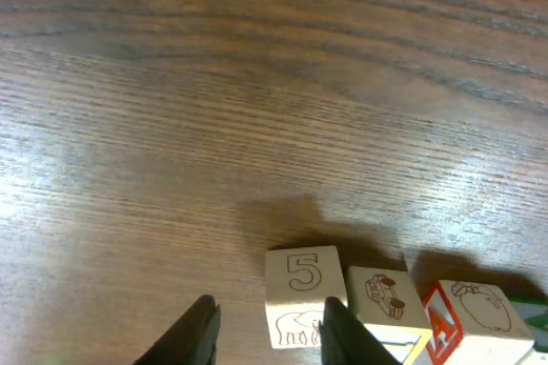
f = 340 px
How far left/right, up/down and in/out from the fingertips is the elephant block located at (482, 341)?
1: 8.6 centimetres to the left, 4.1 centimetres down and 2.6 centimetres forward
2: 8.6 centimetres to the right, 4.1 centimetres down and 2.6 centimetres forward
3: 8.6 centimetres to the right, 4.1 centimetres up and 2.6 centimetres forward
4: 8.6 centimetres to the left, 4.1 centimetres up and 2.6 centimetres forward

2

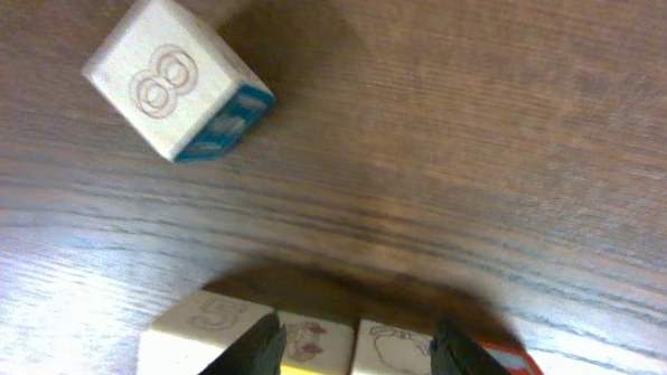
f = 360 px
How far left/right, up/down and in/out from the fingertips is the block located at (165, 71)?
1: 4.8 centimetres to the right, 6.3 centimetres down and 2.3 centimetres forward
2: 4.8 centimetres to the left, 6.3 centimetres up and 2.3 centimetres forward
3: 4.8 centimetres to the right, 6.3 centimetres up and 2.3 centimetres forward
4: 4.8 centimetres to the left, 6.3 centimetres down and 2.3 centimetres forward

2

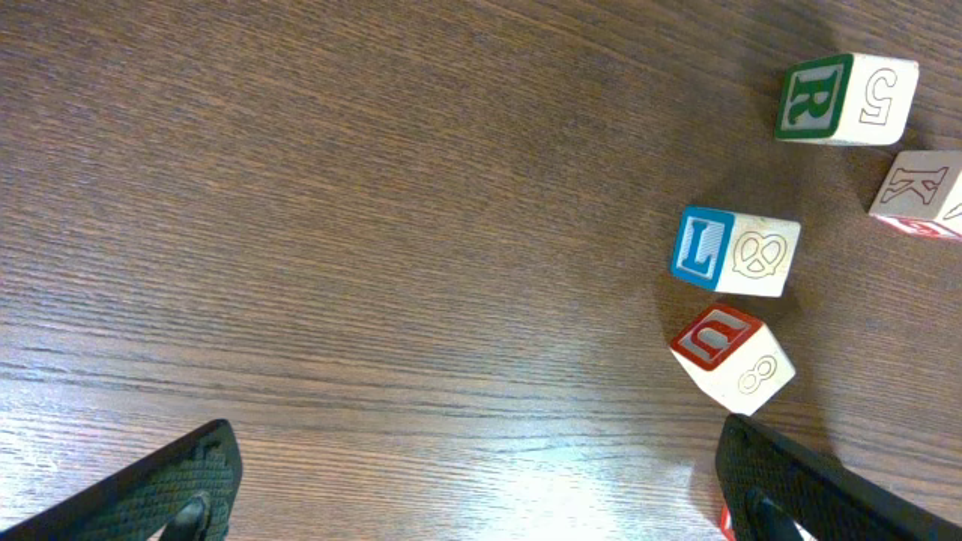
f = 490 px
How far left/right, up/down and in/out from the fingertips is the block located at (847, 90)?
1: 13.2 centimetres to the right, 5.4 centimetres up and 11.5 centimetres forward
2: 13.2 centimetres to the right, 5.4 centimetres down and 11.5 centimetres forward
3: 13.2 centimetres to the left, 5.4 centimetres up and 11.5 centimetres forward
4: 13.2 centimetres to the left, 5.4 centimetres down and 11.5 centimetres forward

1

